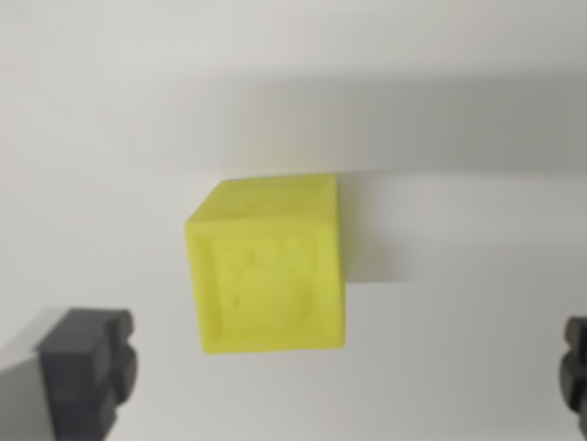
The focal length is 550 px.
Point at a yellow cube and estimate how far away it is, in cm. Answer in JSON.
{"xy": [262, 235], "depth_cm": 20.1}
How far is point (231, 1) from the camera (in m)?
0.22
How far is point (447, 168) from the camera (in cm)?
24.2
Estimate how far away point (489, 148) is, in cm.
24.0
